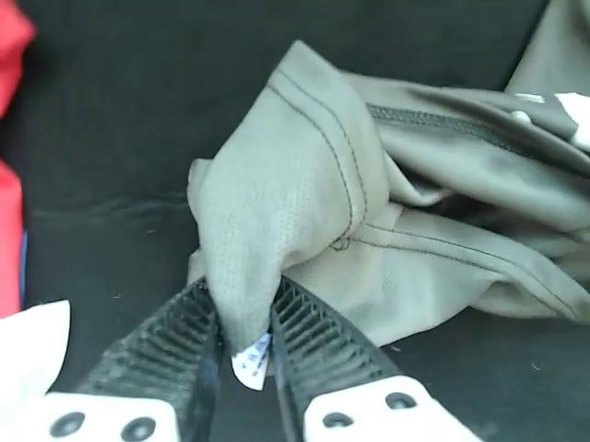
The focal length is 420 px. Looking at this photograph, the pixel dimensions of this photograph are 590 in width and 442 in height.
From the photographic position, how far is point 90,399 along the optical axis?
7.6 cm

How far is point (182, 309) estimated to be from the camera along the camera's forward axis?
0.11 meters

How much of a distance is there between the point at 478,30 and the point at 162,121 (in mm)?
178

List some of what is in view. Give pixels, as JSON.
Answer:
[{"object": "grey shirt", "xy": [368, 211]}]

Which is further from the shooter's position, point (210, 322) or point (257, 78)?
point (257, 78)

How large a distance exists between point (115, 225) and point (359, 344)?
18.9cm

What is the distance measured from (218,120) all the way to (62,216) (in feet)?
0.35

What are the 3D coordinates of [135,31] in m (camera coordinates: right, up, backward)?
(-0.088, 0.104, -0.231)

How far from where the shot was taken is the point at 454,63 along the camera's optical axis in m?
0.22

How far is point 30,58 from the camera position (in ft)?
0.77

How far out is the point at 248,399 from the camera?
0.795 ft

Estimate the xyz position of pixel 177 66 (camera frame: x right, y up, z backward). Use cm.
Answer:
(-6.5, 8.5, -23.3)

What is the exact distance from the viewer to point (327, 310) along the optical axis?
0.353 ft

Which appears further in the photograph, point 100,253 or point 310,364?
point 100,253

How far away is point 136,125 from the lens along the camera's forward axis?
0.773ft

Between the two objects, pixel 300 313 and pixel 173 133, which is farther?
pixel 173 133

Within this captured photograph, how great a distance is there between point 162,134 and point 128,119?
2.1 centimetres

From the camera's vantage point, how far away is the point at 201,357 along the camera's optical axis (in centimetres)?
9.3
